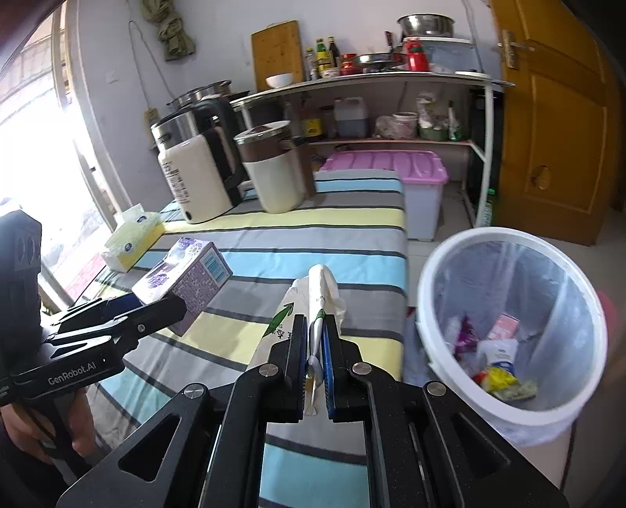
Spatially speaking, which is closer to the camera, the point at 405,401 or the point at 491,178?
the point at 405,401

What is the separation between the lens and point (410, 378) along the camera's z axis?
0.656 feet

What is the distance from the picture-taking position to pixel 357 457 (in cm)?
11.9

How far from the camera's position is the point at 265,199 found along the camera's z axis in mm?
368

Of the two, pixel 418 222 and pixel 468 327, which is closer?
pixel 468 327

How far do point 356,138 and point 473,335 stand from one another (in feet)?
3.637

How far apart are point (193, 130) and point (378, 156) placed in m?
0.889

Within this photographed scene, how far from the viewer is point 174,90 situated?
114.1 centimetres

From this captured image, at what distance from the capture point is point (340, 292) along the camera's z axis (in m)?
0.233

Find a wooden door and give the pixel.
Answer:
(556, 117)

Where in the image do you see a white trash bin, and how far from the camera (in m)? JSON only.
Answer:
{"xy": [509, 313], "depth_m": 0.269}

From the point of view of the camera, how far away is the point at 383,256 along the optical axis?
25.7 cm

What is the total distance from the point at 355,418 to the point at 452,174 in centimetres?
143.7

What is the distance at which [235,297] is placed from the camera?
25.7 centimetres

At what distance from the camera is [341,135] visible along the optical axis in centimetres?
111.1

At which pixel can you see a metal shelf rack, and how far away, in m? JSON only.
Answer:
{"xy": [391, 109], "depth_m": 1.037}

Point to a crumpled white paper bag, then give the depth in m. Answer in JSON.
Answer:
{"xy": [313, 297], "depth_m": 0.133}

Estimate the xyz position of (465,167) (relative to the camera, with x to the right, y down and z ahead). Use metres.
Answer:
(0.855, -0.530, 1.056)

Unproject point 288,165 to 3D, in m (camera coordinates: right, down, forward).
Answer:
(-0.034, -0.143, 0.332)

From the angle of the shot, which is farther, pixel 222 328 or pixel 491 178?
pixel 491 178

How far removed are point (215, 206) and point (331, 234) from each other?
9.63 inches

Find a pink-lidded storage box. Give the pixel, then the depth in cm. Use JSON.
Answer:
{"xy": [419, 170], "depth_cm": 83.7}
